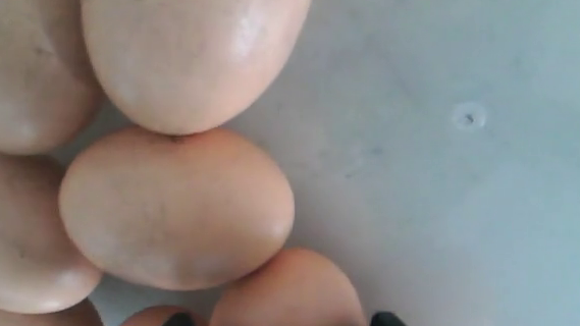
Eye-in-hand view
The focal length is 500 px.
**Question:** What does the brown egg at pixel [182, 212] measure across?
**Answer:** Roughly 1.4 inches.

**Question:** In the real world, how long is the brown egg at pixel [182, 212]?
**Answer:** Roughly 2.1 inches.

